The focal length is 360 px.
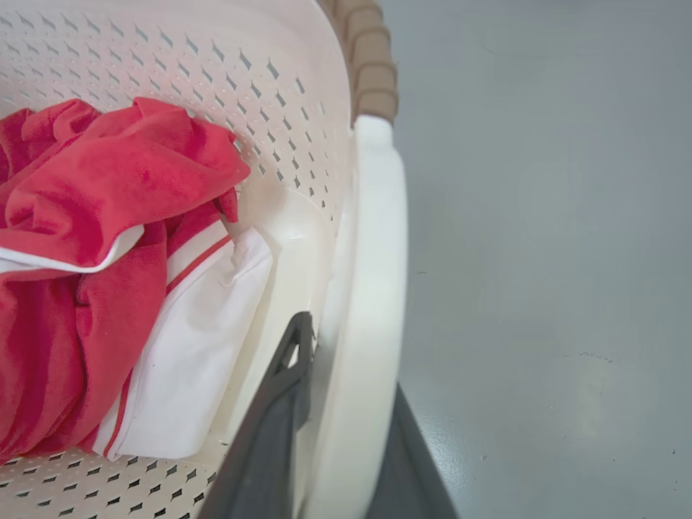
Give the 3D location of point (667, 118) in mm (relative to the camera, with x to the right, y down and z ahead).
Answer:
(336, -147, 389)

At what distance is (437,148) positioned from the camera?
378 mm

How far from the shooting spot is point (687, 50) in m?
0.402

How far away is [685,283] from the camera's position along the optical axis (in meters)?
0.348

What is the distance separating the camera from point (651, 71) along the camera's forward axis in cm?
40.2

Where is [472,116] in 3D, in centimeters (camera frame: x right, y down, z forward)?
(13.0, -14.7, 38.5)

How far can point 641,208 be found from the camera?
36.8 centimetres

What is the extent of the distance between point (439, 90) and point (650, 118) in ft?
0.737

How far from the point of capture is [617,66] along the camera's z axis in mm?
408

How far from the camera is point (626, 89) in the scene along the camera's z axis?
40.1 cm

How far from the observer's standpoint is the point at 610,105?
1.306ft

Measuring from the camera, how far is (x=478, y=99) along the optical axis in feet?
1.276

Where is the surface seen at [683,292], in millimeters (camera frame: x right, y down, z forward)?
(322, 31, 345)
